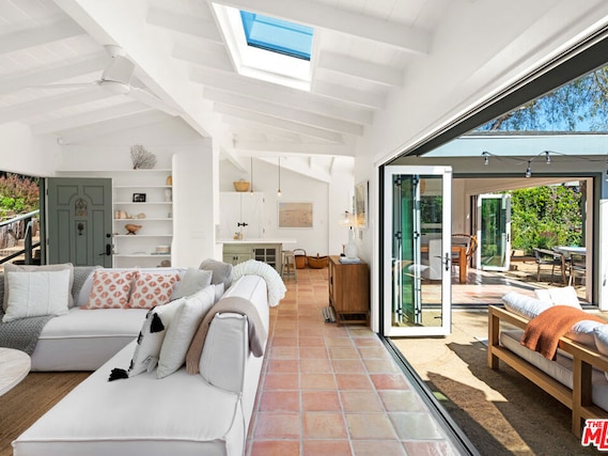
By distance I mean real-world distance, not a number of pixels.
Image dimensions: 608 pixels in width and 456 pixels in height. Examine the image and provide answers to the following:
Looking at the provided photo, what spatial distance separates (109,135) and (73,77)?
2270mm

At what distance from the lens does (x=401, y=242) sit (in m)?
4.32

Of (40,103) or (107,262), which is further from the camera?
(107,262)

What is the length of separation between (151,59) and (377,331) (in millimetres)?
3583

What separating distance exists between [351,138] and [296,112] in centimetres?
126

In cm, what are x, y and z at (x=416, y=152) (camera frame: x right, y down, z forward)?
(119, -81, 404)

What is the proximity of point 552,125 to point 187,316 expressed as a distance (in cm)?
533

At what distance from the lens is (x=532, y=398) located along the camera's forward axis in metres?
2.90

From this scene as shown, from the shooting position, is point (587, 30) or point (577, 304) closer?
point (587, 30)

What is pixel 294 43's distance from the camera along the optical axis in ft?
10.1

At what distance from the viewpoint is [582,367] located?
7.57 ft

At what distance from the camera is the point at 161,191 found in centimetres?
585

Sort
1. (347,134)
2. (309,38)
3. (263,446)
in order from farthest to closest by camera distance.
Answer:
(347,134), (309,38), (263,446)

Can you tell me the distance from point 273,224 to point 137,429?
8.82m

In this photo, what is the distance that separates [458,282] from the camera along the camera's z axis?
7785 millimetres

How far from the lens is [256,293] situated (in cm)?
283

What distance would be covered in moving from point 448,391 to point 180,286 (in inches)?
98.0

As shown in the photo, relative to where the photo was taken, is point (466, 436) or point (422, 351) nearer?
point (466, 436)

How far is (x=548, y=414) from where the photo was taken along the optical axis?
2.67 metres

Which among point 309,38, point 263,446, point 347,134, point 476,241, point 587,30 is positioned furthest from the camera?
point 476,241

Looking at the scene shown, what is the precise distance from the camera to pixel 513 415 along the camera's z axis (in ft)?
8.70

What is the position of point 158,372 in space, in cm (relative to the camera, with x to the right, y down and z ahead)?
(-81, 81, 208)

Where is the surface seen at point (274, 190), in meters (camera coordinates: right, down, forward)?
(-0.83, -1.03, 10.35)
